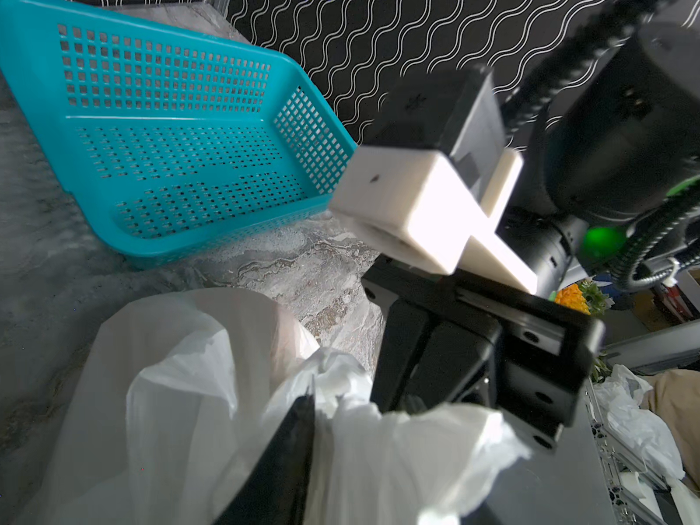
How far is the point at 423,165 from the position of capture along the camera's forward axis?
0.07 meters

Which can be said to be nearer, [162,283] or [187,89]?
[162,283]

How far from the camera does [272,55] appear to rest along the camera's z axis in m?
0.45

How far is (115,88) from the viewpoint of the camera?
34.4 cm

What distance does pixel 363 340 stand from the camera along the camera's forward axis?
0.43 meters

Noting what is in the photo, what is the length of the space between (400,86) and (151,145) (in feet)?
1.32

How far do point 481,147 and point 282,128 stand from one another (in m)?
0.50

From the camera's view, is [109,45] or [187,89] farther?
[187,89]

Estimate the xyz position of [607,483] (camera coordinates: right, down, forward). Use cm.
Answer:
(54.8, 44.0, 62.0)

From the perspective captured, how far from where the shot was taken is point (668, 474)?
2.422 feet

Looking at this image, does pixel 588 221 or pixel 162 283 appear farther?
pixel 162 283

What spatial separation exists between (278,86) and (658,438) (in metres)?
1.21

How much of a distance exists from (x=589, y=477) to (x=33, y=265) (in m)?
0.92

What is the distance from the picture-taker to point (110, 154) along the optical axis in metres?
0.34

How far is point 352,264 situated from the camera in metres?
0.49

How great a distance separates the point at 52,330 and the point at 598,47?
373 mm

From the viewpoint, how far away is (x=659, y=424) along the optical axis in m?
0.77

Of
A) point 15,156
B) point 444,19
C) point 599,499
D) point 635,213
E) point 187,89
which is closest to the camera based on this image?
point 635,213

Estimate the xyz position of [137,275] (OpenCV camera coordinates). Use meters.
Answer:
(-0.211, 0.012, 0.302)

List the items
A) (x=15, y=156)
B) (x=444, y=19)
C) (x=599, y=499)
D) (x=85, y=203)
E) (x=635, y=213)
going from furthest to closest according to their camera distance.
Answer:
(x=599, y=499)
(x=444, y=19)
(x=15, y=156)
(x=85, y=203)
(x=635, y=213)

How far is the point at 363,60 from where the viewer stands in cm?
61.3

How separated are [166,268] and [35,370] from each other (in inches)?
4.66

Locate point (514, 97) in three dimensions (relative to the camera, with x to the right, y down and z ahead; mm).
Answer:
(55, -51, 93)
